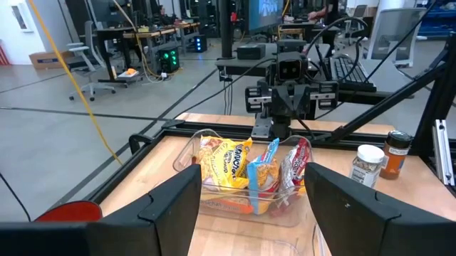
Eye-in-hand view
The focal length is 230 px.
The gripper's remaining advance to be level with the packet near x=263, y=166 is 269 mm.
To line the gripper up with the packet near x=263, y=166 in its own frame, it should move 50 mm to the right and 147 mm down.
